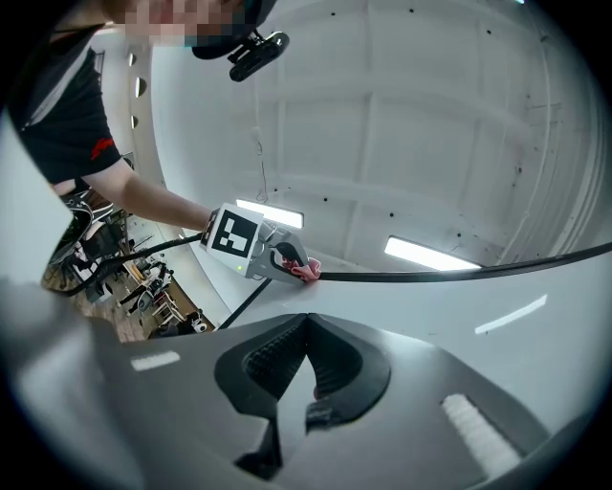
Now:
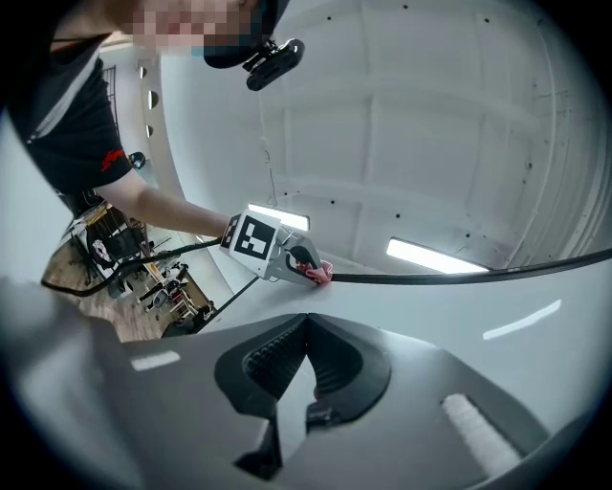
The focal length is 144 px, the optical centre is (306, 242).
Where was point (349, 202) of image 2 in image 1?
[343, 200]
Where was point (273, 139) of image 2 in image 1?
[265, 132]
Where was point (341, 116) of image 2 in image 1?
[339, 111]
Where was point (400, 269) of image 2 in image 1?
[393, 267]
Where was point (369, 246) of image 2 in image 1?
[363, 245]
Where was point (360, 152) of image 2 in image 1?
[357, 149]
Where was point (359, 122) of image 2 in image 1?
[356, 119]
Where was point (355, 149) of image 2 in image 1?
[351, 146]
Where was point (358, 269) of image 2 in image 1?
[350, 268]
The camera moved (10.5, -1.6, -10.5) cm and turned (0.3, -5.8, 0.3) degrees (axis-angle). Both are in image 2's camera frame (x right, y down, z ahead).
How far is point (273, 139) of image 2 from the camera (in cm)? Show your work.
Same point in image 1: (265, 132)
Lens distortion: too large to triangulate
Depth by eye ~ 240.2 cm
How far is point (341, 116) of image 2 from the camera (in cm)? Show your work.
Same point in image 1: (339, 111)
Lens distortion: too large to triangulate
Depth by eye ~ 164.9 cm
